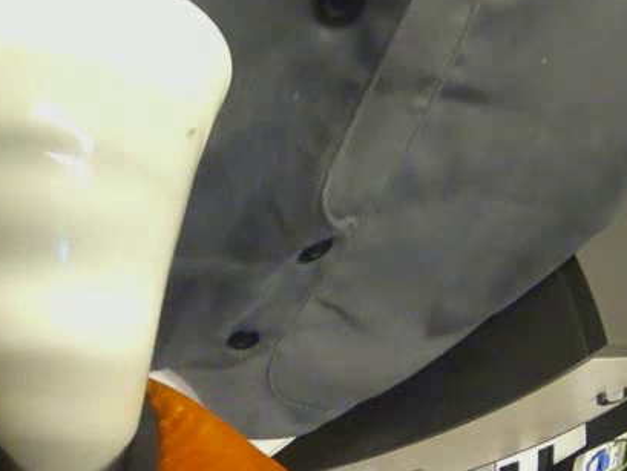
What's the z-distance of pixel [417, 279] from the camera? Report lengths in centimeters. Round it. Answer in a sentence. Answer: In camera coordinates, pixel [417, 279] has a depth of 24 centimeters.
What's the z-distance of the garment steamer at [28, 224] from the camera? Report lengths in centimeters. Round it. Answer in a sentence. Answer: In camera coordinates, the garment steamer at [28, 224] has a depth of 9 centimeters.
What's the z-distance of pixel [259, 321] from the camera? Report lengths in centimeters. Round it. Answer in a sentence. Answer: In camera coordinates, pixel [259, 321] has a depth of 24 centimeters.
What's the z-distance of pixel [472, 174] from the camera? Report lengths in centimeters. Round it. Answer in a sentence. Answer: In camera coordinates, pixel [472, 174] has a depth of 21 centimeters.
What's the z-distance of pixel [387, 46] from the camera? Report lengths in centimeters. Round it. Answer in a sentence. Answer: In camera coordinates, pixel [387, 46] has a depth of 15 centimeters.
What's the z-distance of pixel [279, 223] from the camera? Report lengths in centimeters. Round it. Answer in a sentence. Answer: In camera coordinates, pixel [279, 223] has a depth of 19 centimeters.
